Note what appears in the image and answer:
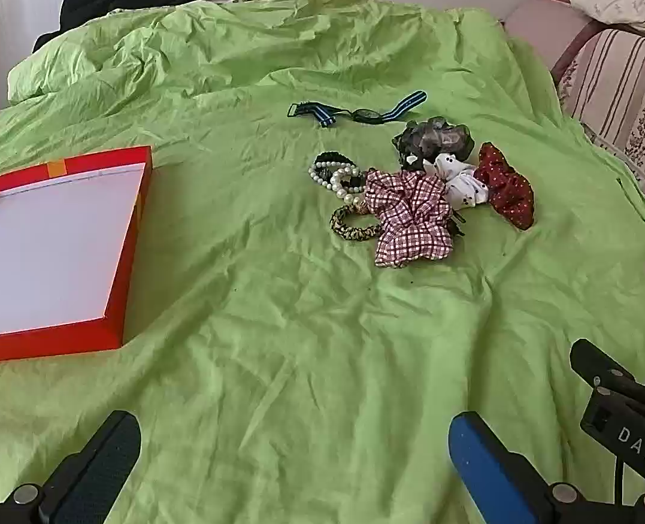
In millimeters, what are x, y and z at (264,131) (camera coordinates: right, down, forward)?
(-73, -173, 460)

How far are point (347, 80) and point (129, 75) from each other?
0.39 meters

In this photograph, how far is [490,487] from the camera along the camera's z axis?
0.227 feet

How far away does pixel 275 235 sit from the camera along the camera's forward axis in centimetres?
30.6

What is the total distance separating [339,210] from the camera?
333 millimetres

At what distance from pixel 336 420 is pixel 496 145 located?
1.581ft

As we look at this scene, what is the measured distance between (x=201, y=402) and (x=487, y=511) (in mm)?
159

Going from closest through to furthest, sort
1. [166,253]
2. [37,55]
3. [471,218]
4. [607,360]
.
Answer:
[607,360]
[166,253]
[471,218]
[37,55]

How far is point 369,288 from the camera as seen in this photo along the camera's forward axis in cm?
27.0

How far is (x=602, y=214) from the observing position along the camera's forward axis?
15.38 inches

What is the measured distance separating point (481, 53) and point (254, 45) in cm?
40.0

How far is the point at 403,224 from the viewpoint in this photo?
0.972ft

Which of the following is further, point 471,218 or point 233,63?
point 233,63

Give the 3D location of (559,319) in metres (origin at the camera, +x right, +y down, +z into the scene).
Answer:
(0.193, 0.040, 0.251)

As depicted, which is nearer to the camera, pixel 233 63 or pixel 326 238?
pixel 326 238

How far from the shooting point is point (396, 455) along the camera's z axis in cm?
17.2

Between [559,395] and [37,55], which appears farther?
[37,55]

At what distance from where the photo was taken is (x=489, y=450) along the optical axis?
0.247ft

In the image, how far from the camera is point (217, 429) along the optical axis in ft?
0.57

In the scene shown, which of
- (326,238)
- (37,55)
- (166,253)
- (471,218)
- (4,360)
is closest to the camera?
(4,360)

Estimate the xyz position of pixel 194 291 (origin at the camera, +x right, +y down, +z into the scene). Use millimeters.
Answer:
(-90, 20, 249)

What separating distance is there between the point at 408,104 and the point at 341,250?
0.35m

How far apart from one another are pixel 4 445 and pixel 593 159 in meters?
0.80
